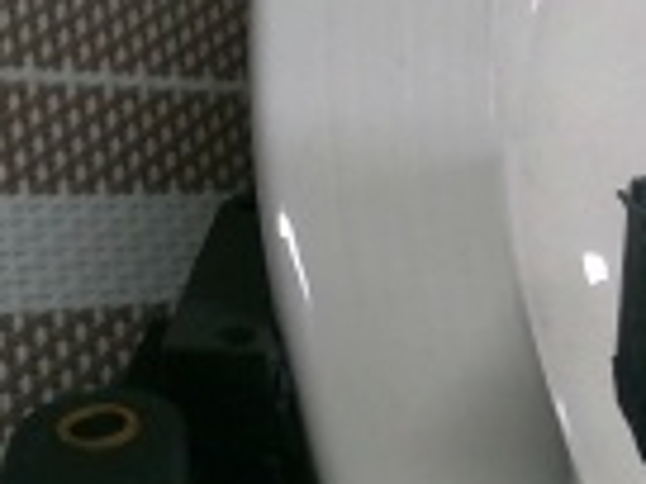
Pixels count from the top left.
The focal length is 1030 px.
What's the depth to the spot at (311, 182) (centimeters)? 7.8 cm
Calculate the distance from the spot at (311, 396) to the spot at (311, 182). I need it in centimeters. 1.6 cm
how far away is the spot at (7, 348) from the camera in this shot
I need it in centimeters. 9.5 cm
Compute the depth of the spot at (111, 476) in camera coordinates. I need it in centimeters. 6.6 cm
Please compute the straight-line distance between the spot at (572, 11) and the spot at (7, 348). I need it in centimeters. 8.1 cm
which of the spot at (572, 11) and the spot at (311, 396) does the camera see from farther away the spot at (572, 11)
Any idea how far the spot at (244, 306) is from the spot at (111, 476) (centimeters)? 1.9 cm
